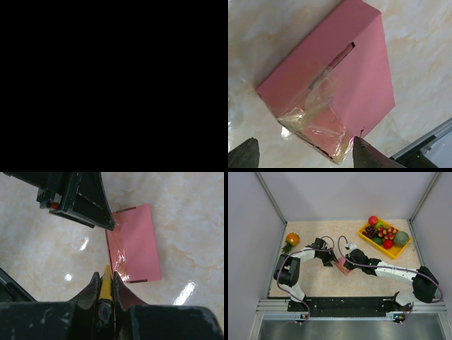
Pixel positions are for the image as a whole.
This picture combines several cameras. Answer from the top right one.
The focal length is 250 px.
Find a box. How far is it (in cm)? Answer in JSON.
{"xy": [350, 66], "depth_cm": 14.7}
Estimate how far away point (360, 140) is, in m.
0.136
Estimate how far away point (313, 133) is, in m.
0.168
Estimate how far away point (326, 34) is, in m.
0.142
